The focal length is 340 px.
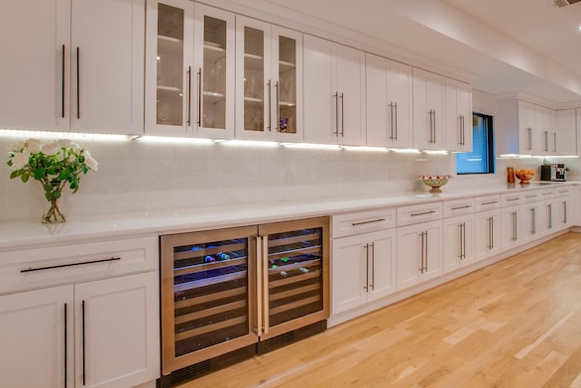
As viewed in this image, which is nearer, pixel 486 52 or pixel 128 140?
pixel 128 140

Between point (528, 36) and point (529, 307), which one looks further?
point (528, 36)

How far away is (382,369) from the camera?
2.10 m

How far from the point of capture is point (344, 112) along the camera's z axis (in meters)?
3.04

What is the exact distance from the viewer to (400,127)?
11.5ft

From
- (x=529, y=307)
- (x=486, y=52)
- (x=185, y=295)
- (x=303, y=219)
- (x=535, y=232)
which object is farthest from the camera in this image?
(x=535, y=232)

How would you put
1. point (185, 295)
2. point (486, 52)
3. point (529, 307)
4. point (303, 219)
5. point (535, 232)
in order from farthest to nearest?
point (535, 232), point (486, 52), point (529, 307), point (303, 219), point (185, 295)

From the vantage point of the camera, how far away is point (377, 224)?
112 inches

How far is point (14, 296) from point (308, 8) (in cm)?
249

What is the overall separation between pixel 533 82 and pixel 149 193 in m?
5.28

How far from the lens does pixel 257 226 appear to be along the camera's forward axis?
219cm

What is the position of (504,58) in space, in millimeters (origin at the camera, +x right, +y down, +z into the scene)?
(2429, -1544, 3817)

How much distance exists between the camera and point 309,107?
9.25ft

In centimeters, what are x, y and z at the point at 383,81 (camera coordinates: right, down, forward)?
(92, -111, 335)

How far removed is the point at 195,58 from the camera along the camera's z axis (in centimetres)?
224

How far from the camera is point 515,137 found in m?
5.47

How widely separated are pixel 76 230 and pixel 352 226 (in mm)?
1812

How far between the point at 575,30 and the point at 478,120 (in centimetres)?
180

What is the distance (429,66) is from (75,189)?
3.59m

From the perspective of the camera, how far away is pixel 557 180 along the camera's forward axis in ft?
21.3

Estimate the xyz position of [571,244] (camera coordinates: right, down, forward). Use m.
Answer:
(4.50, 0.81, 5.40)

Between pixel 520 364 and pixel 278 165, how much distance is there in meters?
2.19
